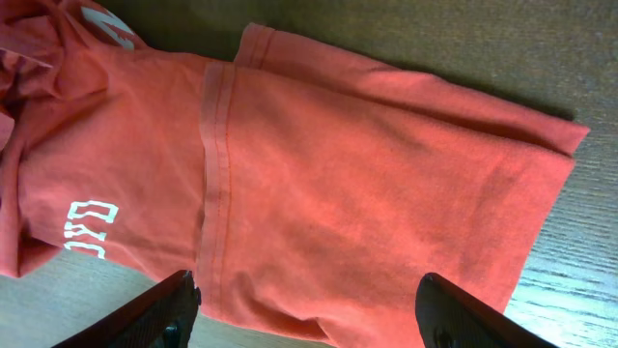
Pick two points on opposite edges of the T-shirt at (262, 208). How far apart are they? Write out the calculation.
Real size ≈ 18.1 cm
Endpoints: (237, 325), (300, 36)
Apparent size = √((300 − 237)² + (325 − 36)²) = 296 px
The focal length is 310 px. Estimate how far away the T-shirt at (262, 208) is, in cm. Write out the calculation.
Depth = focal length × real size / apparent size = 310 × 18.1 / 296 = 19.0 cm
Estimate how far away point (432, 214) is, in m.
0.17
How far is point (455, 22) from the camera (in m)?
0.15
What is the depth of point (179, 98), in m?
0.19
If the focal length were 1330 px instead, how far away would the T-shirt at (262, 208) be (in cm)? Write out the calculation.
Depth = focal length × real size / apparent size = 1330 × 18.1 / 296 = 81.3 cm
